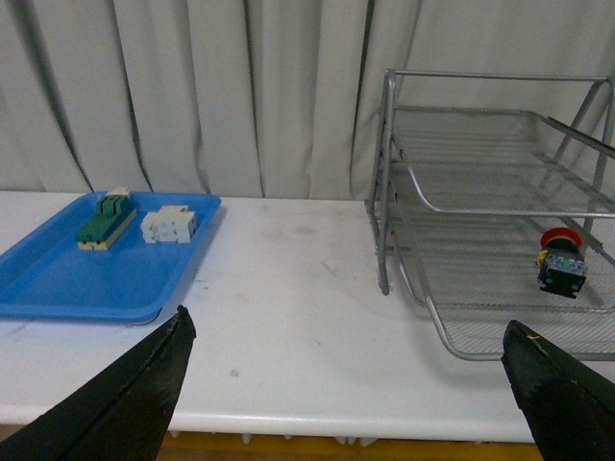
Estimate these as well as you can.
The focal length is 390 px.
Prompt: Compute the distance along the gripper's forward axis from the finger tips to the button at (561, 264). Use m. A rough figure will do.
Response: 0.23 metres.

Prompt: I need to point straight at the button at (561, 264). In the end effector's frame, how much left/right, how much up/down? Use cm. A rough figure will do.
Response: 24 centimetres to the right and 14 centimetres down.

